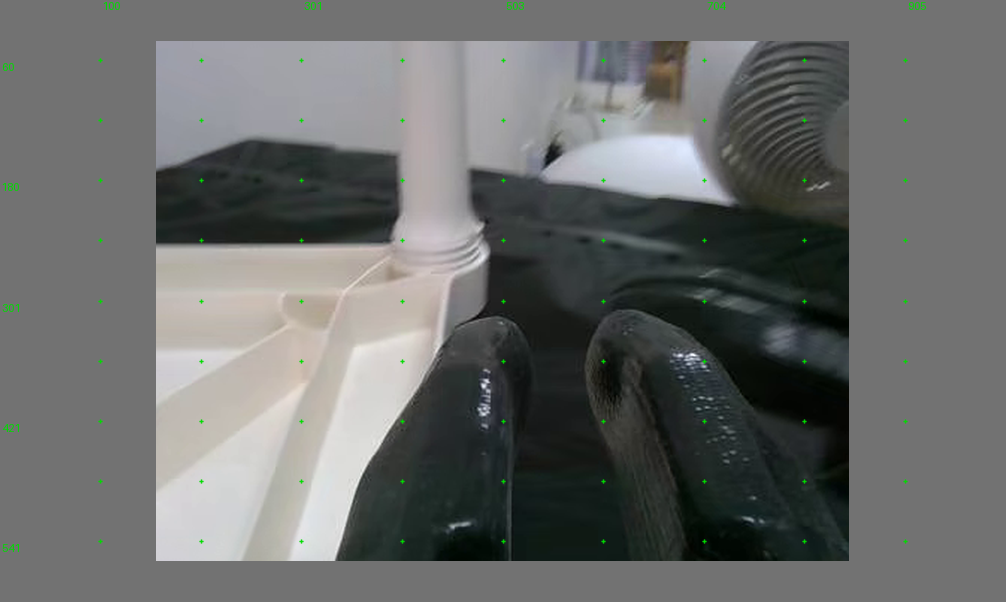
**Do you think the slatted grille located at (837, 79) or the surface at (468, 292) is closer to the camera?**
the surface at (468, 292)

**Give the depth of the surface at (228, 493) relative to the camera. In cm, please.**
23 centimeters

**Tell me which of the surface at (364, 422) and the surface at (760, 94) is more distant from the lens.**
the surface at (760, 94)

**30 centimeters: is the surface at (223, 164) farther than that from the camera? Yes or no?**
yes

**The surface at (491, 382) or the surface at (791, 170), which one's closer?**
the surface at (491, 382)

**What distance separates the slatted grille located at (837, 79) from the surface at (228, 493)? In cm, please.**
51 centimeters

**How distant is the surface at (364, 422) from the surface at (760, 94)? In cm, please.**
43 centimeters

